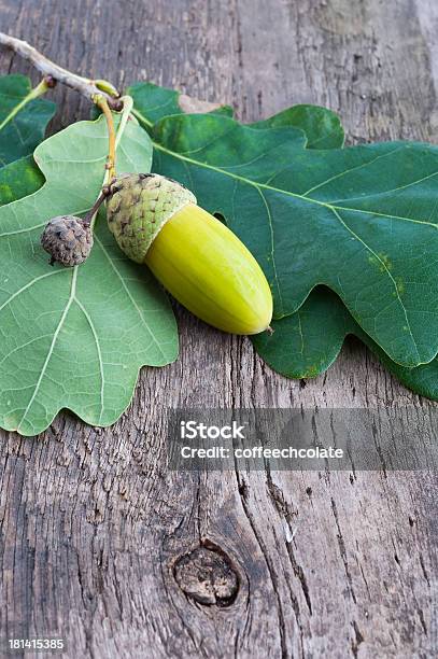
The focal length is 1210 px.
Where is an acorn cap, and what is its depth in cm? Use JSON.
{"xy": [142, 210], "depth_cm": 19.4}
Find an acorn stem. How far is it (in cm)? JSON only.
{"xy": [110, 132], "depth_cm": 21.0}
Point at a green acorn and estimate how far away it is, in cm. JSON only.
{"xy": [188, 252], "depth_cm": 19.4}
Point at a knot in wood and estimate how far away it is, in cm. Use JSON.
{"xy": [207, 576], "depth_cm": 17.4}
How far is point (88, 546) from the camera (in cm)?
17.5
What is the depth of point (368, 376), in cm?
20.2
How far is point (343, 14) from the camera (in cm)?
28.4
